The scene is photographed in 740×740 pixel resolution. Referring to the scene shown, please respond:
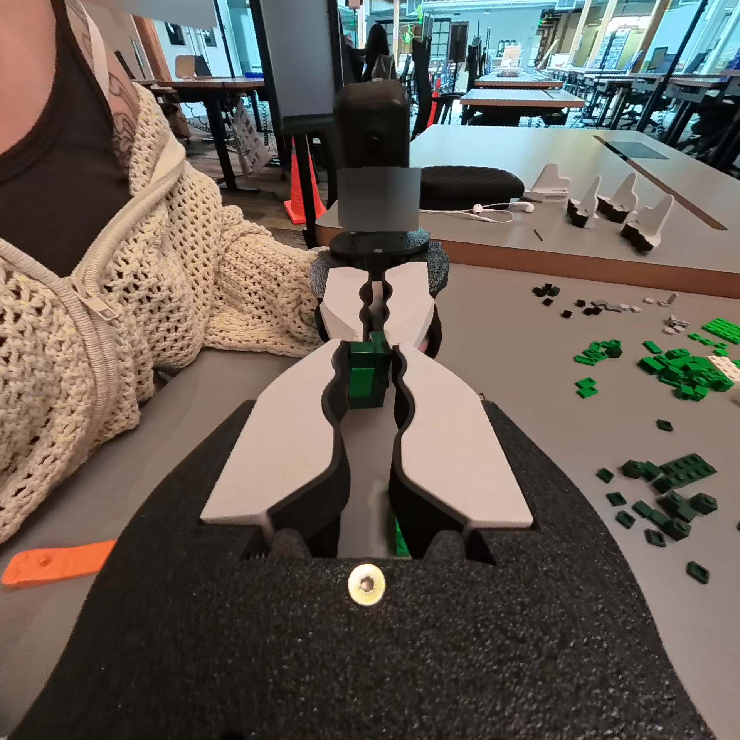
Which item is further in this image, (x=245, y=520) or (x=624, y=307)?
(x=624, y=307)

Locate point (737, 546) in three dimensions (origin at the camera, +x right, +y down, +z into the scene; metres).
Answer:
(0.218, 0.105, 0.184)

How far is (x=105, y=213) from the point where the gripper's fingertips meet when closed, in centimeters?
22.3

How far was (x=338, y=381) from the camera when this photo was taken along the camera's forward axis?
101mm

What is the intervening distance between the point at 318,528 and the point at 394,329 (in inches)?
3.90

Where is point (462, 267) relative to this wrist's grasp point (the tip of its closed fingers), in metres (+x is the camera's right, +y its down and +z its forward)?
(0.130, -0.135, 0.295)

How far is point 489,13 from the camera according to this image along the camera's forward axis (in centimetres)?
466.9

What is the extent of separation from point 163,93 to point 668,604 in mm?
4688

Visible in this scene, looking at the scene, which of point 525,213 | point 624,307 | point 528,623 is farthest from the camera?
point 525,213

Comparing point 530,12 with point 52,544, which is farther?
point 530,12

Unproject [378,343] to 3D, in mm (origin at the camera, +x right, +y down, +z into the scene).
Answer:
(4, -12, 134)

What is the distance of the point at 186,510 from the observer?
0.064 metres

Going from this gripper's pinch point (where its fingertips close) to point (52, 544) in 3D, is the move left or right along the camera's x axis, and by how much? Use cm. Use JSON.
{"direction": "left", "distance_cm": 19.2}

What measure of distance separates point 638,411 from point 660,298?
217 mm

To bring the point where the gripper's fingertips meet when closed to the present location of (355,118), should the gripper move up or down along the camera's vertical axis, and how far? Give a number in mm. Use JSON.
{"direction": "up", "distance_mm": 136}

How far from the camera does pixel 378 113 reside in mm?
177

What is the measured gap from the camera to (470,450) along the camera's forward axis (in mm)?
78

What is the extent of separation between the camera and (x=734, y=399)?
0.264m

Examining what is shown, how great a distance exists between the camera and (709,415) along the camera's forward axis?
0.828 ft

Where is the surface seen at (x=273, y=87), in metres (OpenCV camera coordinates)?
(-0.146, -0.426, 0.469)

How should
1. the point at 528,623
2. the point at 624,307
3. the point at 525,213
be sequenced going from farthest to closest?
the point at 525,213, the point at 624,307, the point at 528,623

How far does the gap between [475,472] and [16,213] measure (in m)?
0.259

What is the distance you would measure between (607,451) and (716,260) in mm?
354

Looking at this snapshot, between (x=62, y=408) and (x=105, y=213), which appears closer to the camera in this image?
(x=62, y=408)

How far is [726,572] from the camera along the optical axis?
0.175 metres

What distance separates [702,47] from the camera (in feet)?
13.345

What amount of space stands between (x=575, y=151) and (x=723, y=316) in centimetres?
78.4
